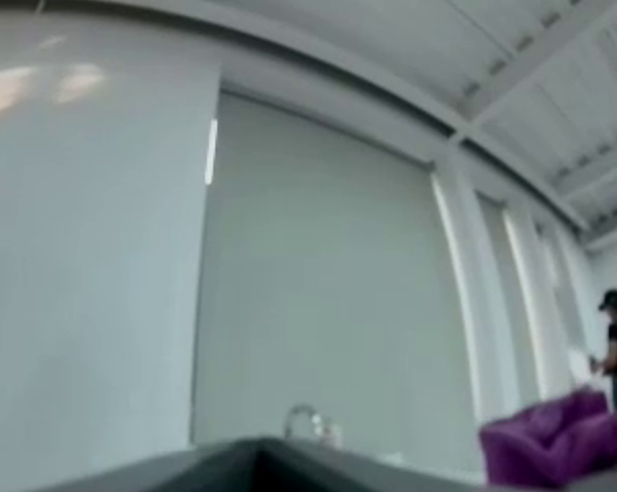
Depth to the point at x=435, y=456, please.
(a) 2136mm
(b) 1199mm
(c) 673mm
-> (b)
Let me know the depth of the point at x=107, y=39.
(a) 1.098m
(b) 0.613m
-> (a)
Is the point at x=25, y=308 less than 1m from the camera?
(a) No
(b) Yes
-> (b)
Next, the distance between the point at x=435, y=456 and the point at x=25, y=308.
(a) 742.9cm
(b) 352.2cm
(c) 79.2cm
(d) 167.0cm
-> (d)
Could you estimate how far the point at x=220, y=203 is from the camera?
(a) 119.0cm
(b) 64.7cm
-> (a)
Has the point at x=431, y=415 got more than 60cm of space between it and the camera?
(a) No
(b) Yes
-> (b)
